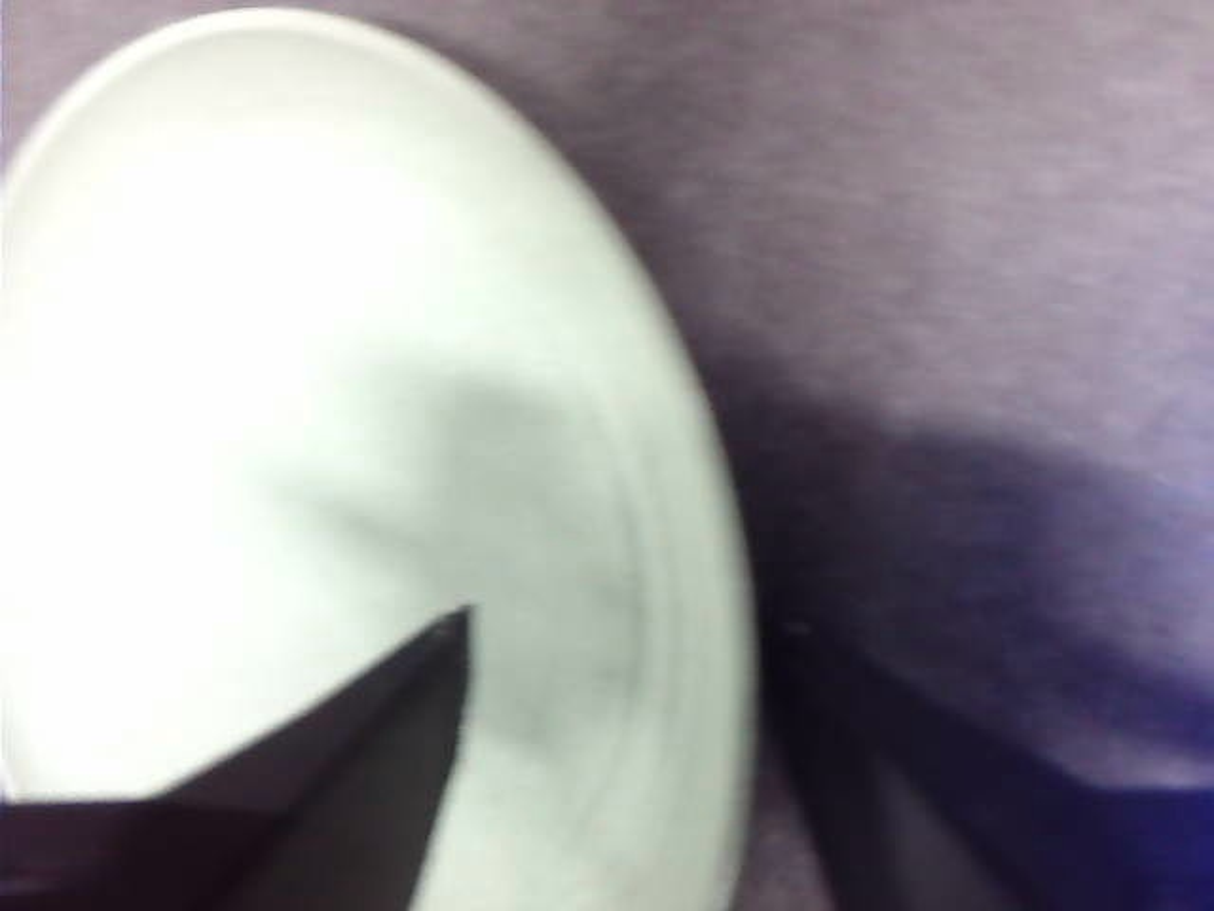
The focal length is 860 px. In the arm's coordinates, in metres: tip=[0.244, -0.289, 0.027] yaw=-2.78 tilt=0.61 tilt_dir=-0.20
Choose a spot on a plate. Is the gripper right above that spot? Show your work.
Plate: at (287, 380)
Going straight down, the gripper lands at: (650, 653)
Offset right in the picture ≈ -0.076 m
Offset up in the picture ≈ 0.043 m
Picture right, in the arm's axes = (cos(yaw), sin(yaw)) = (cos(-2.78), sin(-2.78)) = (-0.935, -0.354)
Picture up, in the arm's axes = (-sin(yaw), cos(yaw)) = (0.354, -0.935)
Move = offset right × picture right + offset up × picture up = -0.076 × (-0.935, -0.354) + 0.043 × (0.354, -0.935) = (0.086, -0.013) m
Goal = tip + move = (0.244, -0.289) + (0.086, -0.013) = (0.330, -0.302) m
Length of the move = √(0.086² + (-0.013)²) = 0.087 m
Lined up (within 0.02 m)? 0.087 ≥ 0.02, so no
